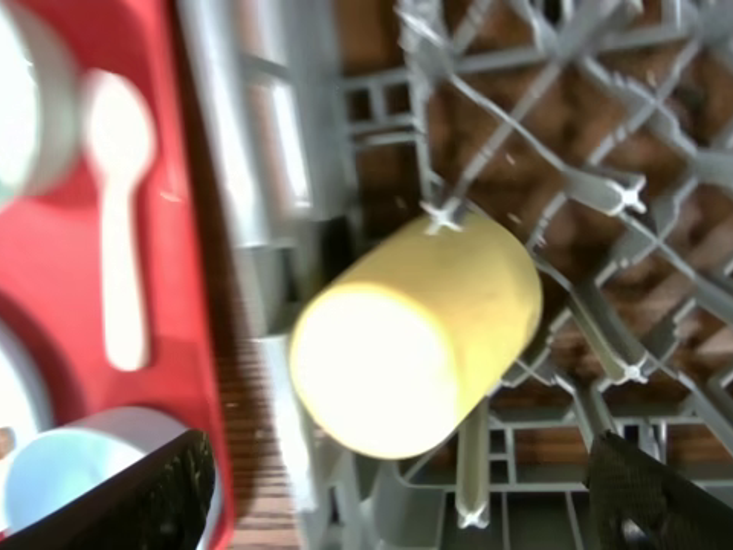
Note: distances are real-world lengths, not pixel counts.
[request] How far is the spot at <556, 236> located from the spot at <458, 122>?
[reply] 67 millimetres
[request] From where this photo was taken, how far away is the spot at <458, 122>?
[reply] 213 millimetres
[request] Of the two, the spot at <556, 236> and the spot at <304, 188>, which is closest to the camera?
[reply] The spot at <304, 188>
